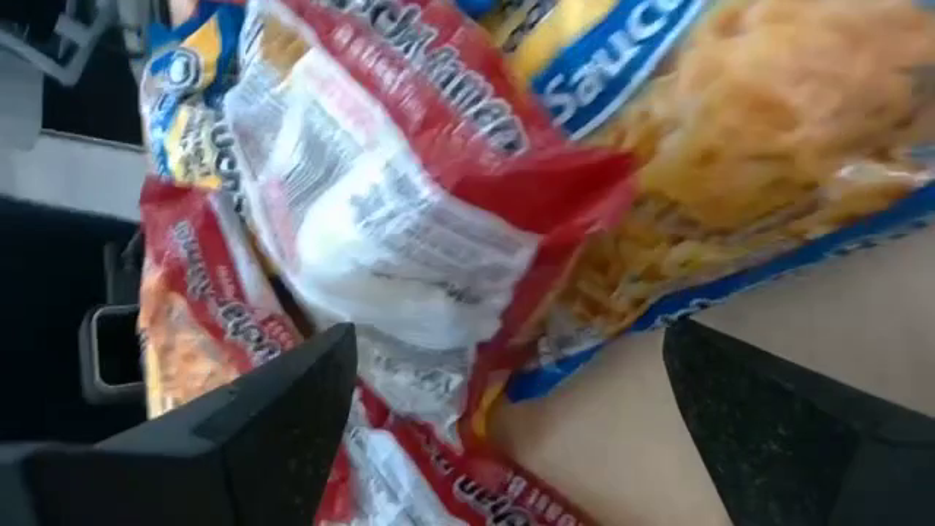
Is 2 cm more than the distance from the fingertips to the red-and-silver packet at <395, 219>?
no

